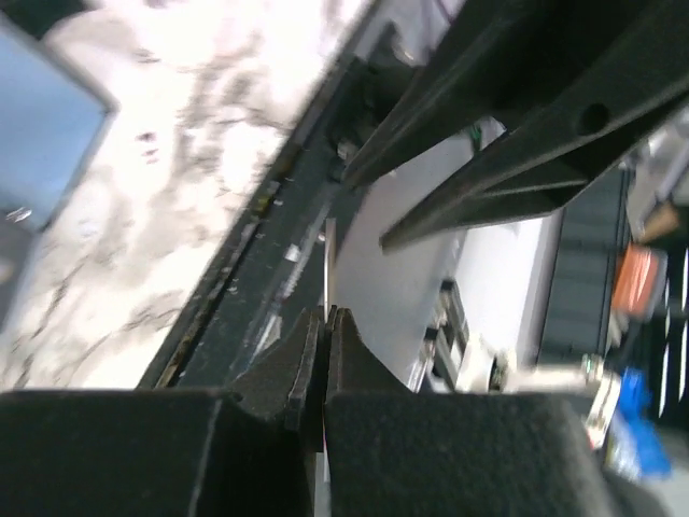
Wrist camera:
**Question:** Estimate the real-world distance between pixel (193, 366) and pixel (387, 91).
a. 13.3 in
b. 8.7 in
c. 5.7 in
**Answer:** a

**Question:** Tell me whether pixel (193, 366) is closer to the camera than pixel (398, 157).
a. Yes
b. No
**Answer:** b

**Question:** Along the viewing direction, how far away is pixel (194, 334)?
a. 12.5 in
b. 5.6 in
c. 8.4 in
**Answer:** a

**Question:** Could you work out the distance between pixel (415, 231) and pixel (194, 334)?
a. 4.5 in
b. 8.8 in
c. 2.3 in
d. 1.2 in
**Answer:** b

**Question:** What's the additional depth of pixel (387, 91) compared with pixel (426, 204)?
a. 53.1 in
b. 112.0 in
c. 25.1 in
d. 11.9 in
**Answer:** d

**Question:** How far back from the lens is pixel (87, 247)?
a. 9.2 in
b. 5.2 in
**Answer:** a

